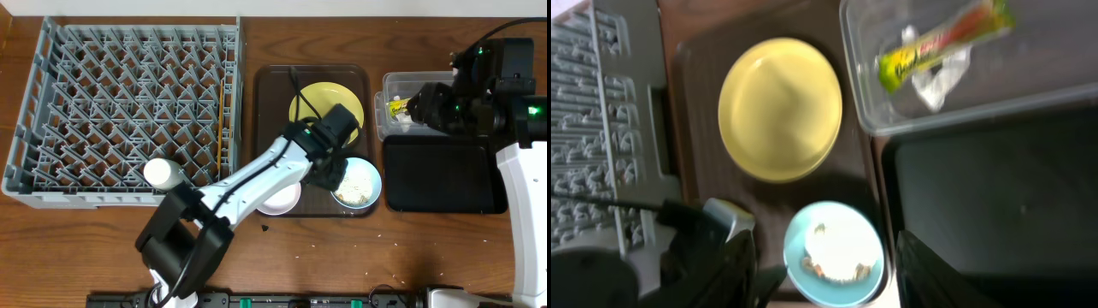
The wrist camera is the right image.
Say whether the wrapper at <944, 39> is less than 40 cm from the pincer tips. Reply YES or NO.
YES.
